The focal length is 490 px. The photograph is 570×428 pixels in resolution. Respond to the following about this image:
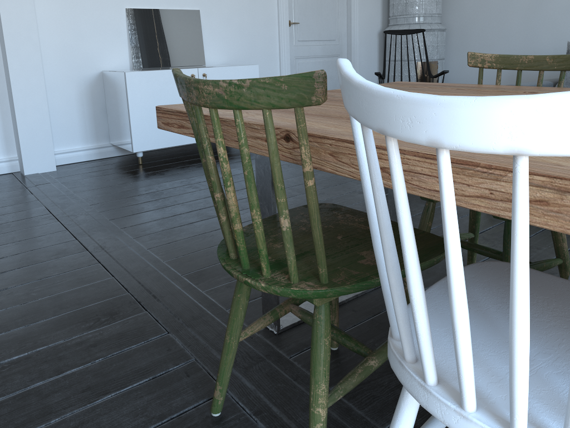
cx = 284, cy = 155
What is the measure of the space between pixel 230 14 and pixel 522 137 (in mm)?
4600

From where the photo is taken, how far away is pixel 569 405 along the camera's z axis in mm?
478

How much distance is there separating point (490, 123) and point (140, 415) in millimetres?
1147

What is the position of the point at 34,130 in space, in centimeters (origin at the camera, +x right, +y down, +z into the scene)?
(-187, -19, 366)

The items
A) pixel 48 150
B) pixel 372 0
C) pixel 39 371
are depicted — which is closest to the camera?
pixel 39 371

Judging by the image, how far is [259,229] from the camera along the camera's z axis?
877 millimetres

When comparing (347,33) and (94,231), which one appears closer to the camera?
(94,231)

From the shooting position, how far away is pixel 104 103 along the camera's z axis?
4.14m

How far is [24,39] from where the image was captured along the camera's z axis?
3.53m

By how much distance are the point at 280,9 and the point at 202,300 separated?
3.89 metres

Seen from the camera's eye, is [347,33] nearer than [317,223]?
No

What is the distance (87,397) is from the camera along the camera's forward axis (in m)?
1.26

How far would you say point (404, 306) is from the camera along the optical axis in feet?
2.09

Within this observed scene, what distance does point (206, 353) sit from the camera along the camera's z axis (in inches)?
56.1

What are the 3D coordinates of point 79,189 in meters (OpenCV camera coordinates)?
(-1.36, 0.22, 3.25)

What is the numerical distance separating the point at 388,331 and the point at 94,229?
160cm

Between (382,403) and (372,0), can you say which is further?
(372,0)

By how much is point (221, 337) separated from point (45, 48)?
3169mm

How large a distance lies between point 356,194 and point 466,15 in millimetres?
3734

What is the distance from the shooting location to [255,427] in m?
1.14

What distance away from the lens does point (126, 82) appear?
3666 mm

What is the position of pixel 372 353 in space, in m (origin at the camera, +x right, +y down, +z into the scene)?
(0.18, 0.41, 1.02)

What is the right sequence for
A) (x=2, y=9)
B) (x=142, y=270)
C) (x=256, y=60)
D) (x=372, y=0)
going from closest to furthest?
(x=142, y=270) < (x=2, y=9) < (x=256, y=60) < (x=372, y=0)
